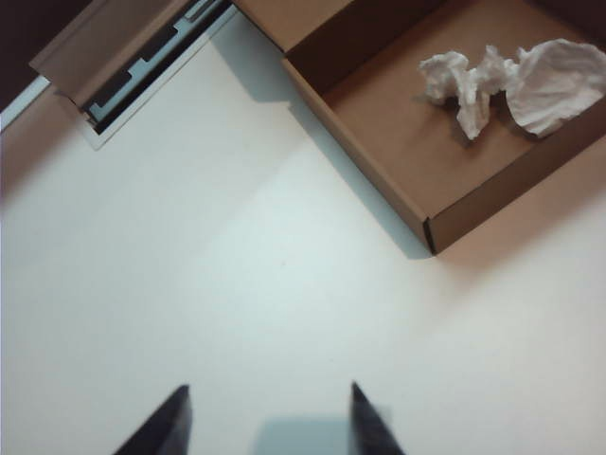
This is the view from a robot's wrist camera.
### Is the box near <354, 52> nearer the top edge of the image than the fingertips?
yes

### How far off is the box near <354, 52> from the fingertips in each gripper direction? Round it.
4 cm right, 3 cm up and 34 cm forward

